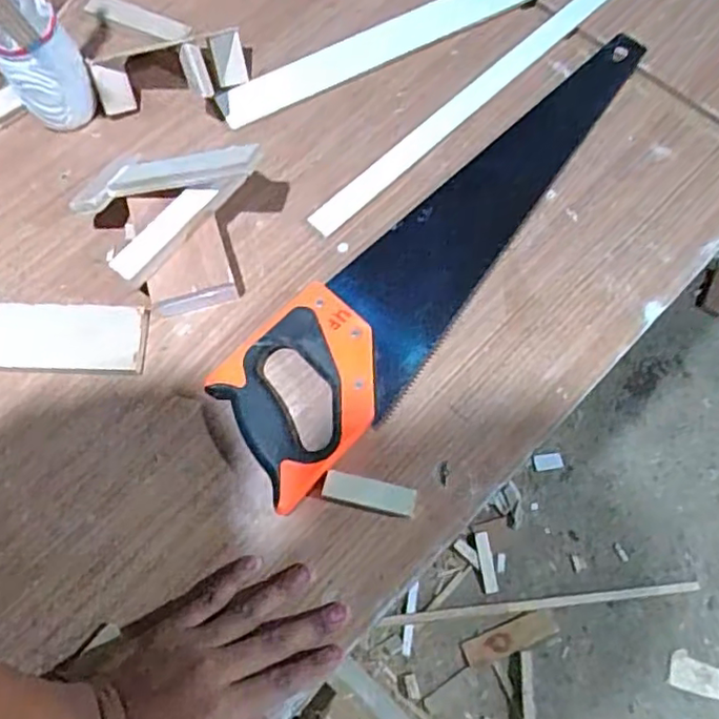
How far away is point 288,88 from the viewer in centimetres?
61.6

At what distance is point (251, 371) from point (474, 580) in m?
0.80

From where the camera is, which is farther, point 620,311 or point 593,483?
point 593,483

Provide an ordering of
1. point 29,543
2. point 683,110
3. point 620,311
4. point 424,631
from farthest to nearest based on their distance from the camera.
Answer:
point 424,631 → point 683,110 → point 620,311 → point 29,543

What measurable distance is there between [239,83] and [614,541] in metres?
0.98

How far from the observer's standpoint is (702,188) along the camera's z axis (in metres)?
0.57

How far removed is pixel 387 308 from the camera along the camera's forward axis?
1.762ft

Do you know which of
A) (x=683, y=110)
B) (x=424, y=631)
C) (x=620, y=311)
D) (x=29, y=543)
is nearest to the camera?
(x=29, y=543)

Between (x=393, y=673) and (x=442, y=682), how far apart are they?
8.2 centimetres

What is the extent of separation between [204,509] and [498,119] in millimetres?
424

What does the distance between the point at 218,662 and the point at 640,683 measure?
92.8 centimetres

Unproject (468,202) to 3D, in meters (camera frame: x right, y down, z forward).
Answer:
(0.093, -0.134, 0.568)

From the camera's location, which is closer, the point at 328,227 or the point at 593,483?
the point at 328,227

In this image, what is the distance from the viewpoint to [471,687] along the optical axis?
3.601ft

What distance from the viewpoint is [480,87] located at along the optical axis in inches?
24.48

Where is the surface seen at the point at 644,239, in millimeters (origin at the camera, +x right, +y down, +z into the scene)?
(239, -101, 559)

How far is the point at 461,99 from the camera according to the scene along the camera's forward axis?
2.000ft

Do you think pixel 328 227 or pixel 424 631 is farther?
pixel 424 631

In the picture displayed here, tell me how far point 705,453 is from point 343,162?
981 millimetres

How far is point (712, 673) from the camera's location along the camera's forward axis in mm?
1091

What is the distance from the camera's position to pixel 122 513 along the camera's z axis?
0.49 metres

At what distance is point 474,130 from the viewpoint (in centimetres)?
59.7

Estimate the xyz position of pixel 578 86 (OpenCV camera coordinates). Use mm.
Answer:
(204, -254, 621)
